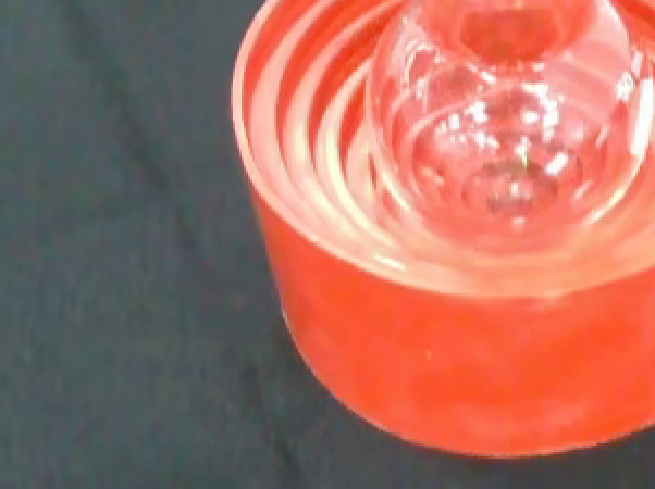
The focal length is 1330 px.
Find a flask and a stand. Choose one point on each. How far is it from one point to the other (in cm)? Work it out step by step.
Flask: at (510, 83), depth ≈ 21.4 cm
Stand: at (518, 318), depth ≈ 20.1 cm
Difference across the image ≈ 3.8 cm
Depth difference = 21.4 − 20.1 = 1.3 cm
Straight-line distance = √(difference across the image² + depth difference²) = √(3.8² + 1.3²) = 4.0 cm
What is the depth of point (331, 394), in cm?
24.9
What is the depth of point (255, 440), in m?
0.25
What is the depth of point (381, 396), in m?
0.23
